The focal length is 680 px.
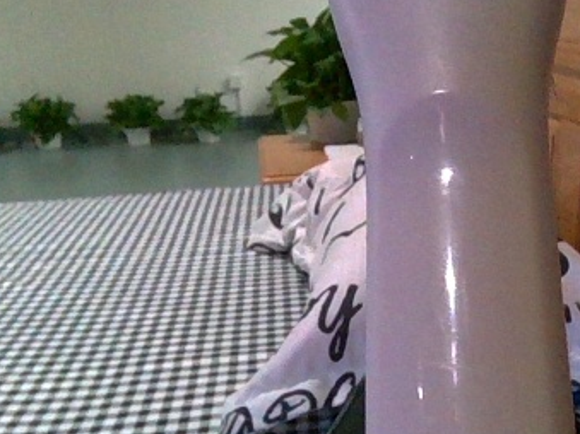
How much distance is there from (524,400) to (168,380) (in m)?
0.77

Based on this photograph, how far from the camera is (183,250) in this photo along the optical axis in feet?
4.11

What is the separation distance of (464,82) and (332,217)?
78.3 centimetres

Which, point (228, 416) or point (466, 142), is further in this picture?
point (228, 416)

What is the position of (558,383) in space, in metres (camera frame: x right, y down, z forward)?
(0.030, 0.019, 0.072)

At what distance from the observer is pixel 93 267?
120.8 centimetres

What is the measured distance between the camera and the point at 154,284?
110.8cm

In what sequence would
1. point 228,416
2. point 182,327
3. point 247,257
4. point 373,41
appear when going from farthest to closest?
point 247,257, point 182,327, point 228,416, point 373,41

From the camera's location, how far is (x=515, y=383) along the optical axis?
70 millimetres

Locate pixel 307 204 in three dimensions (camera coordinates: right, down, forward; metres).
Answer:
(0.030, -0.020, 1.088)

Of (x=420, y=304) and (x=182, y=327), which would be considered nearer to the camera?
(x=420, y=304)

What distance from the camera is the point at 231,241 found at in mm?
1286

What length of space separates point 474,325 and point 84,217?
4.891 feet

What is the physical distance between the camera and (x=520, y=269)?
7.5cm

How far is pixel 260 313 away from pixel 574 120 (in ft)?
1.61

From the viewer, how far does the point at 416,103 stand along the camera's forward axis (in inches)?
3.40

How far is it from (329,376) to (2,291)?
2.280ft

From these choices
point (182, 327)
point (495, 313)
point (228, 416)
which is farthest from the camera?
point (182, 327)

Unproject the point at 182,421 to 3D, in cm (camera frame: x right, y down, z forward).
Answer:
(-10.9, 21.1, 71.6)

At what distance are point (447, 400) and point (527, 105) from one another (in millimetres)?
40

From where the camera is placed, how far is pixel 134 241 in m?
1.32

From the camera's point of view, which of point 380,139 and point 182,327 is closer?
point 380,139

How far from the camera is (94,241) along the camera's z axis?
52.79 inches
